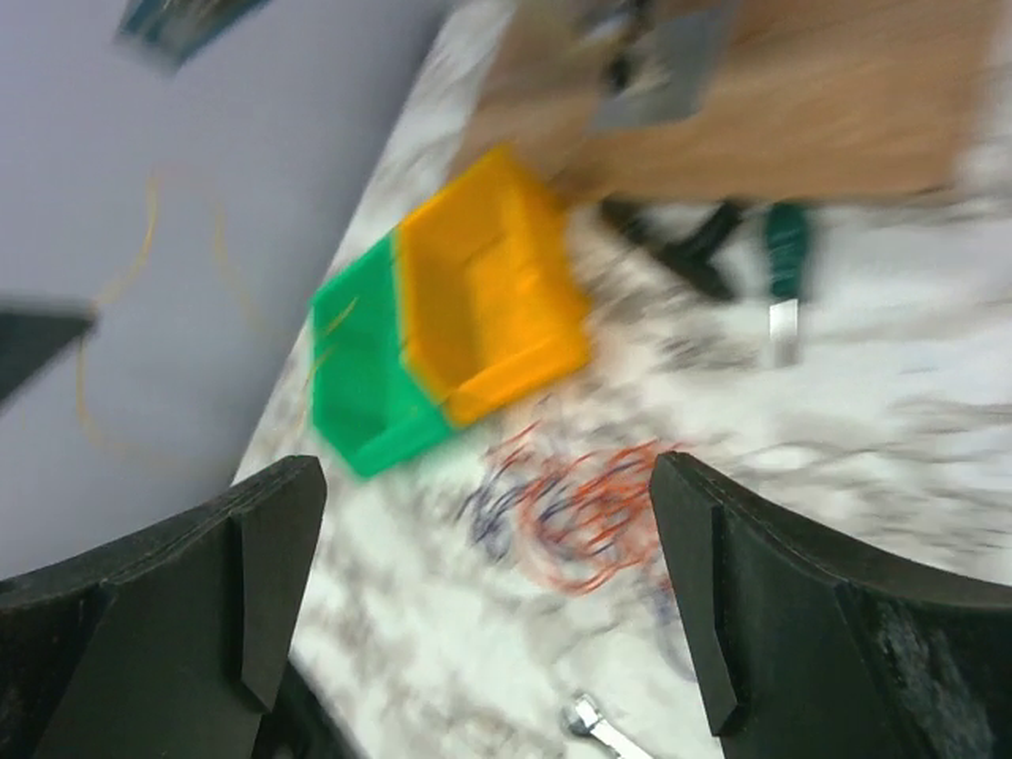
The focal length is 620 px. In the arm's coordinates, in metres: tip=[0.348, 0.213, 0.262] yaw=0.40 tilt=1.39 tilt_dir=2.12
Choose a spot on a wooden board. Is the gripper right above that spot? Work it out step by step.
Wooden board: pixel (842, 98)
Where the gripper would land: (799, 582)
Offset right in the image ≈ 0.090 m
Offset up in the image ≈ 0.270 m
Image right, in the arm's axes = (cos(yaw), sin(yaw)) = (cos(0.40), sin(0.40)) = (0.921, 0.389)
Image up, in the arm's axes = (-sin(yaw), cos(yaw)) = (-0.389, 0.921)
Move = offset right × image right + offset up × image up = 0.090 × (0.921, 0.389) + 0.270 × (-0.389, 0.921) = (-0.022, 0.284) m
New position = tip + move = (0.348, 0.213) + (-0.022, 0.284) = (0.326, 0.497) m
Distance to move = √((-0.022)² + 0.284²) = 0.285 m
Lined up (within 0.02 m)? 0.285 ≥ 0.02, so no
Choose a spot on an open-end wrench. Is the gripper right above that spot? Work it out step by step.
Open-end wrench: pixel (585, 720)
Where the gripper would land: (799, 582)
Offset right in the image ≈ -0.138 m
Offset up in the image ≈ -0.065 m
Image right, in the arm's axes = (cos(yaw), sin(yaw)) = (cos(0.40), sin(0.40)) = (0.921, 0.389)
Image up, in the arm's axes = (-sin(yaw), cos(yaw)) = (-0.389, 0.921)
Move = offset right × image right + offset up × image up = -0.138 × (0.921, 0.389) + (-0.065) × (-0.389, 0.921) = (-0.102, -0.114) m
New position = tip + move = (0.348, 0.213) + (-0.102, -0.114) = (0.246, 0.099) m
Distance to move = √((-0.102)² + (-0.114)²) = 0.153 m
Lined up (within 0.02 m)? 0.153 ≥ 0.02, so no
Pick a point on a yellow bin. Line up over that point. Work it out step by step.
Yellow bin: pixel (494, 307)
Where the gripper would land: (799, 582)
Offset right in the image ≈ -0.198 m
Offset up in the image ≈ 0.246 m
Image right, in the arm's axes = (cos(yaw), sin(yaw)) = (cos(0.40), sin(0.40)) = (0.921, 0.389)
Image up, in the arm's axes = (-sin(yaw), cos(yaw)) = (-0.389, 0.921)
Move = offset right × image right + offset up × image up = -0.198 × (0.921, 0.389) + 0.246 × (-0.389, 0.921) = (-0.278, 0.150) m
New position = tip + move = (0.348, 0.213) + (-0.278, 0.150) = (0.070, 0.363) m
Distance to move = √((-0.278)² + 0.150²) = 0.316 m
Lined up before the move (within 0.02 m)? 0.316 ≥ 0.02, so no
